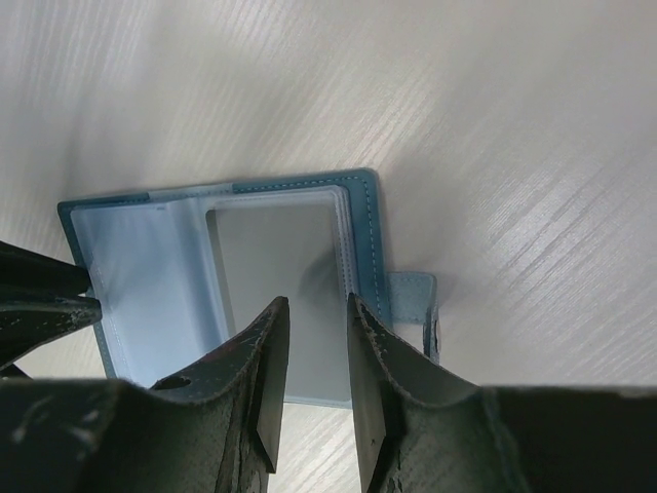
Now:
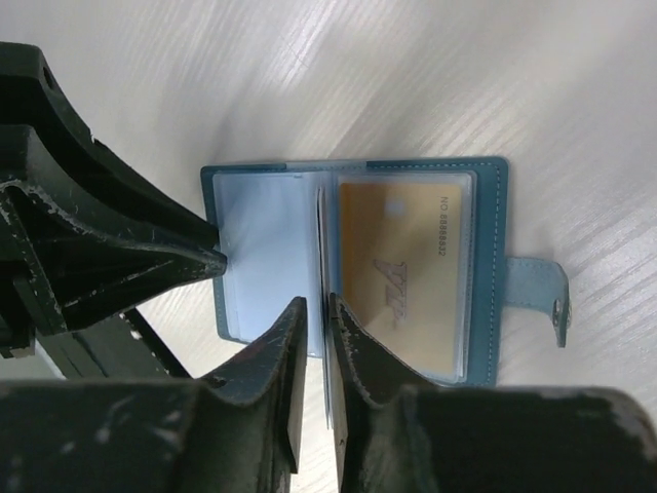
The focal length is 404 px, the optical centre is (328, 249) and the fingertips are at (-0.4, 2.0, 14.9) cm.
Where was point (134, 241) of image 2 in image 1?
out of view
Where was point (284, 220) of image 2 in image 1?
[155, 255]
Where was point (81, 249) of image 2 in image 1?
out of view
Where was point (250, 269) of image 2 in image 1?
[131, 311]
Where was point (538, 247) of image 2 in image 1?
[415, 259]
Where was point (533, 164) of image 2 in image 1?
[399, 174]
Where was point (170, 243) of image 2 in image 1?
[10, 300]
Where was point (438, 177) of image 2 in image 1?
[306, 196]
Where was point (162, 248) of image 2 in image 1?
[1, 307]
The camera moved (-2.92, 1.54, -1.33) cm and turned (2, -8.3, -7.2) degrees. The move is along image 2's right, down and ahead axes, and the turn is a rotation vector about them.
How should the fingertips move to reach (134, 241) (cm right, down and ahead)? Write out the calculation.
Match in image 1: out of view, so can't triangulate
Depth by eye ~ 16.1 cm
Right of the camera = (x - centre x) * depth / focal length = (134 - 328) * 16.1 / 404 = -7.7 cm
Down from the camera = (y - centre y) * depth / focal length = (241 - 249) * 16.1 / 404 = -0.3 cm
From the fingertips = (right, down, depth) - fingertips = (-7.7, -0.3, 16.1) - (-0.4, 2.0, 14.9) = (-7.3, -2.3, 1.2) cm
Between the fingers? no
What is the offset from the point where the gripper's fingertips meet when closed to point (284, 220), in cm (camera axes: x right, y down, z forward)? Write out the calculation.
Match in image 1: (155, 255)
Lens distortion: small
With the camera's turn undone = (155, 255) rotated by (-2, 8.3, 7.2) degrees = (220, 251)
Parallax in x = 220 - 284 = -64 px
Pixels from centre = 220 - 328 = -108 px
Depth = (focal length * move right - pixels from centre * move ahead) / parallax = (404 * (-2.92) - (-108) * (-1.33)) / (-64) = (-1179.68 - 143.64) / (-64) = -1323.32 / (-64) = 20.7 cm
Right of the camera = (x - centre x) * depth / focal length = (284 - 328) * 20.7 / 404 = -2.3 cm
Down from the camera = (y - centre y) * depth / focal length = (220 - 249) * 20.7 / 404 = -1.5 cm
From the fingertips = (right, down, depth) - fingertips = (-2.3, -1.5, 20.7) - (-0.4, 2.0, 14.9) = (-1.9, -3.5, 5.8) cm
Between the fingers? no
